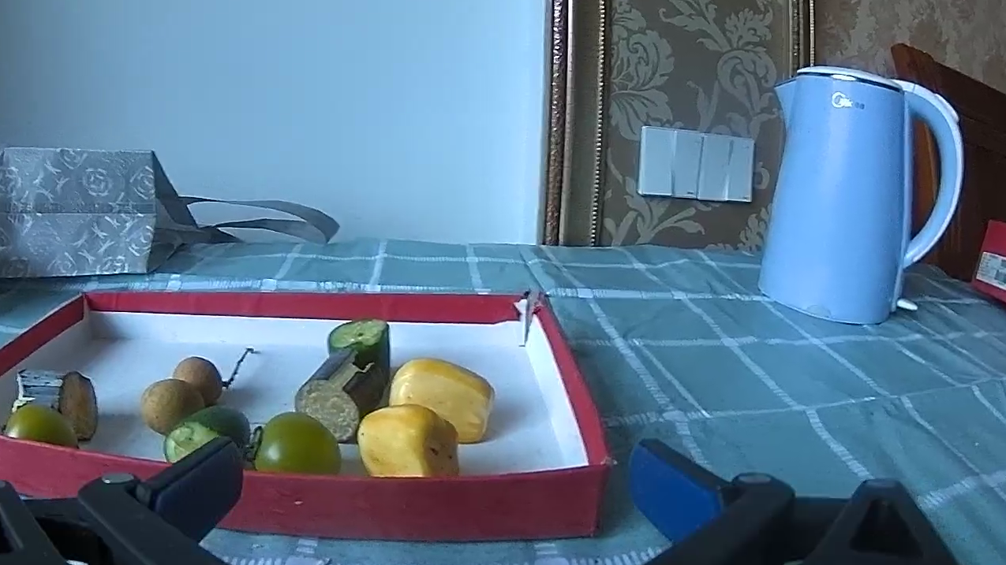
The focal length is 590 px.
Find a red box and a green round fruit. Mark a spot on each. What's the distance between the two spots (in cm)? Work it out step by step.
Red box: at (524, 500), depth ≈ 19.5 cm
Green round fruit: at (296, 444), depth ≈ 22.0 cm
Difference in the image plane ≈ 8.6 cm
Depth difference = 22.0 - 19.5 = 2.5 cm
Total distance = √(difference in the image plane² + depth difference²) = √(8.6² + 2.5²) = 9.0 cm
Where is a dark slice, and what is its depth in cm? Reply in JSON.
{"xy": [366, 336], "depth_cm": 30.3}
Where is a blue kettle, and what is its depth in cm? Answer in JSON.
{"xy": [839, 248], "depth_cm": 43.5}
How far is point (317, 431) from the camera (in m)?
0.227
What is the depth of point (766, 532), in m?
0.071
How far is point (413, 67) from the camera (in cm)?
72.8
